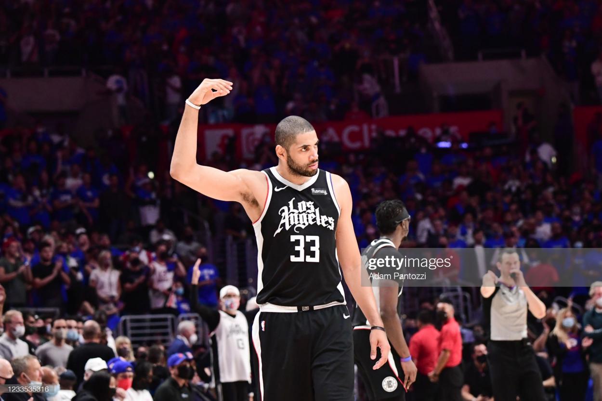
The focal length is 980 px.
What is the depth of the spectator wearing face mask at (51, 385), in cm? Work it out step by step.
Edges: (48, 366), (52, 400)
Actual size: about 33.3 cm
Size in the image = sqrt((52 - 48)^2 + (400 - 366)^2) = 34 px
Distance from the camera = focal length * actual size / size in the image = 980 * 33.3 / 34 = 959.8 cm
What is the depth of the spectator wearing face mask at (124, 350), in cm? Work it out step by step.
Edges: (122, 335), (127, 360)
Actual size: about 31.1 cm
Size in the image = sqrt((127 - 122)^2 + (360 - 335)^2) = 25 px
Distance from the camera = focal length * actual size / size in the image = 980 * 31.1 / 25 = 1219.1 cm
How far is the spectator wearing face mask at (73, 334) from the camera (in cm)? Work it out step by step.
Edges: (73, 319), (73, 347)
Actual size: about 33.3 cm
Size in the image = 347 - 319 = 28 px
Distance from the camera = focal length * actual size / size in the image = 980 * 33.3 / 28 = 1165.5 cm
